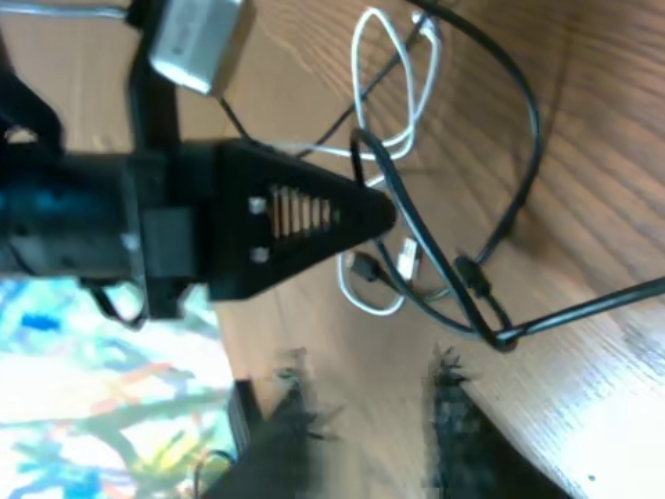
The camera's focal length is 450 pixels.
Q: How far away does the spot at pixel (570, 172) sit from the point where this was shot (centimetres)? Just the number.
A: 20.1
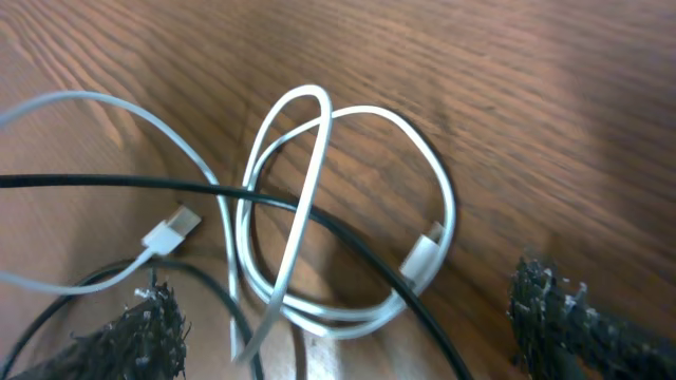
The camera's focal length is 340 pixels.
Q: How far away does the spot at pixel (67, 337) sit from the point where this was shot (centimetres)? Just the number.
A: 18.0
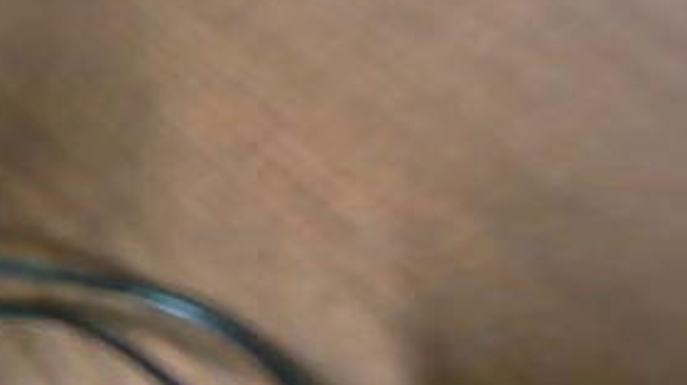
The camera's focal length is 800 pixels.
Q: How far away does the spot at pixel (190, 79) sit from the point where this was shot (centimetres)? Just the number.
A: 24.2
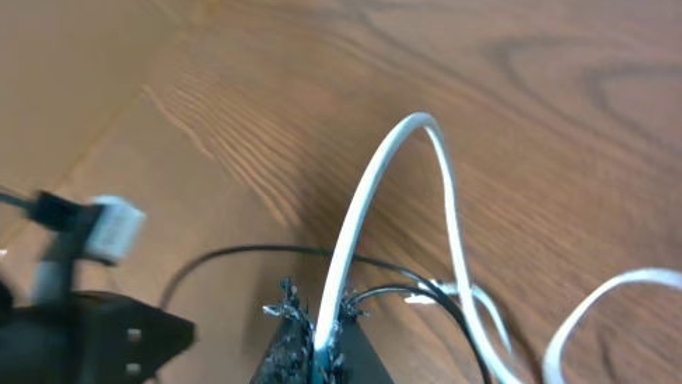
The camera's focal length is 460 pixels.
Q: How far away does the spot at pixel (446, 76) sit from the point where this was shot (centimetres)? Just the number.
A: 44.2
